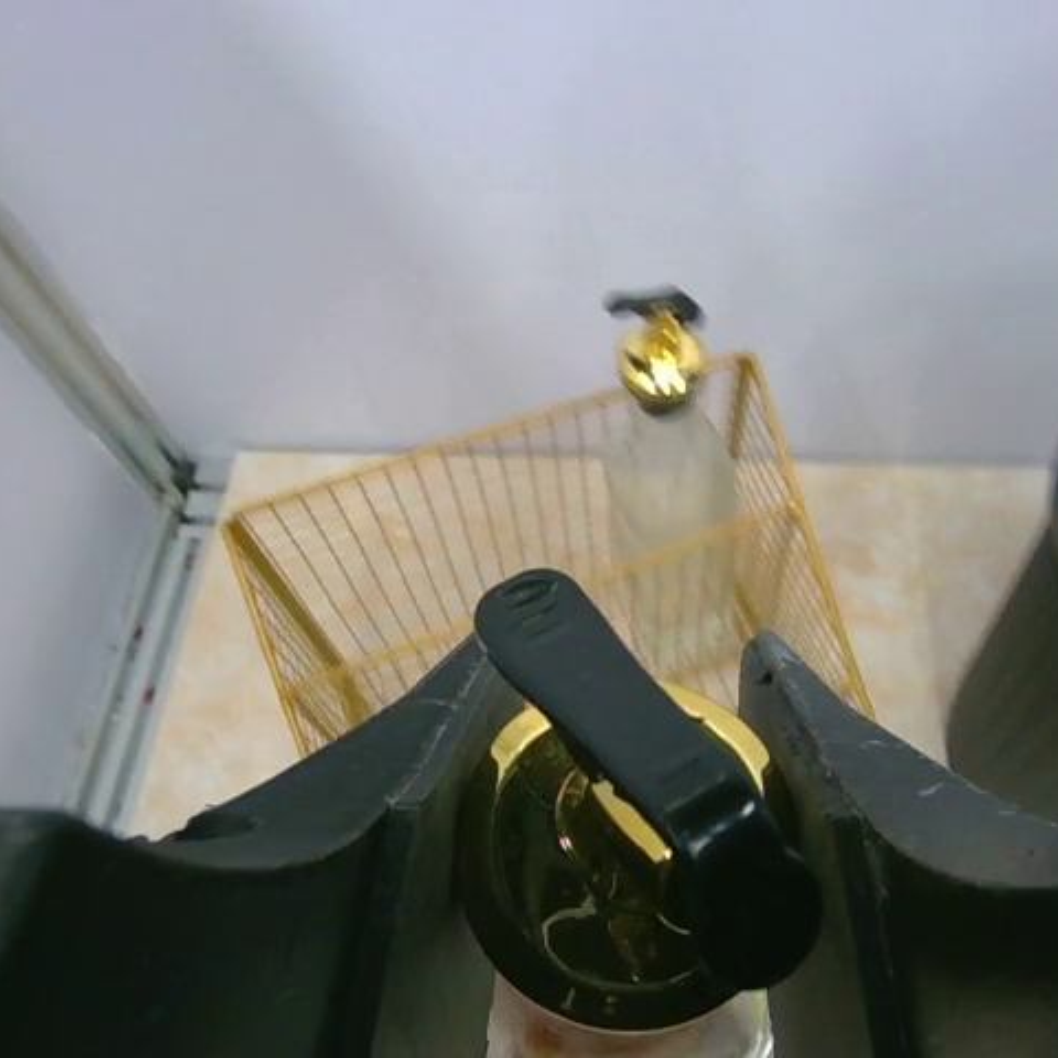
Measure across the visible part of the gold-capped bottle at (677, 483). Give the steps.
True span ≈ 5.9 cm
Endpoints: (609, 489), (734, 478)
Apparent span = √((734 − 609)² + (489 − 478)²) = 125 px
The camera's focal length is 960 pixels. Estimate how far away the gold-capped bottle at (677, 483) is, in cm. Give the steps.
Depth = focal length × true span / apparent span = 960 × 5.9 / 125 = 45.3 cm
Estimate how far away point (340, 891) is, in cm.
6.1
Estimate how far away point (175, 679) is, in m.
0.635
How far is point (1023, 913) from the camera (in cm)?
4.4
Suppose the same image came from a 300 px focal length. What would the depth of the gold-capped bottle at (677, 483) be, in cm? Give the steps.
Depth = focal length × true span / apparent span = 300 × 5.9 / 125 = 14.2 cm
